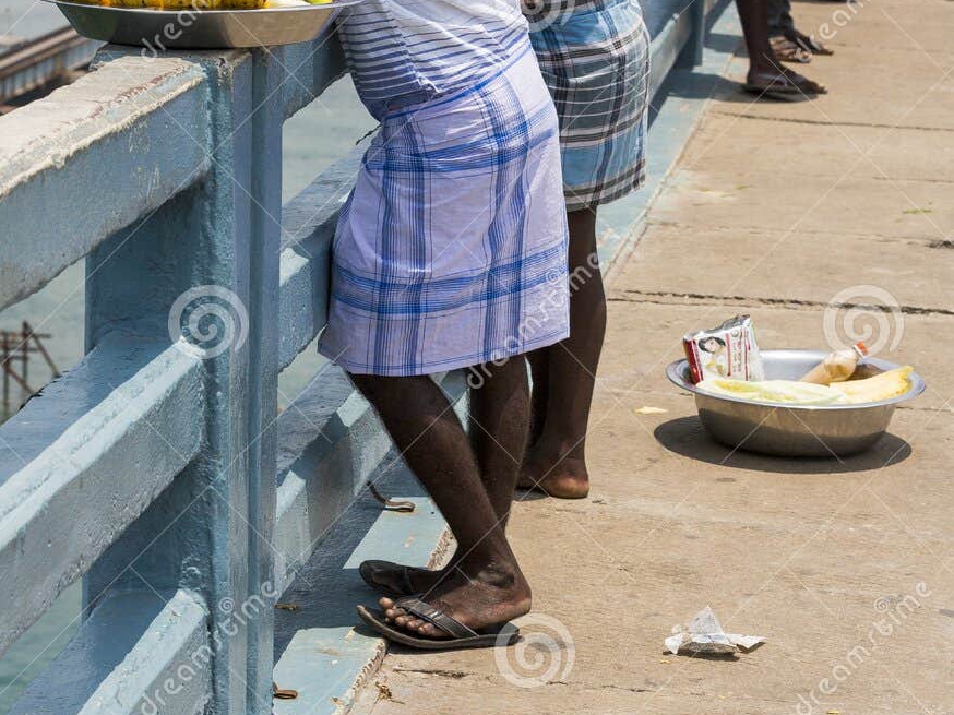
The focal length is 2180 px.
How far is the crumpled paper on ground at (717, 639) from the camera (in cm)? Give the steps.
Opposite edges: (664, 639), (765, 643)
True size ≈ 18.1 cm
Size in the image = √((765 - 664)² + (643 - 639)²) = 101 px
Distance = focal length · true size / size in the image = 2180 · 18.1 / 101 = 390.7 cm
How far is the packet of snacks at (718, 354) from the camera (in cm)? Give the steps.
Opposite edges: (682, 349), (759, 349)
True size ≈ 18.0 cm
Size in the image = 759 - 682 = 77 px
Distance = focal length · true size / size in the image = 2180 · 18.0 / 77 = 509.6 cm
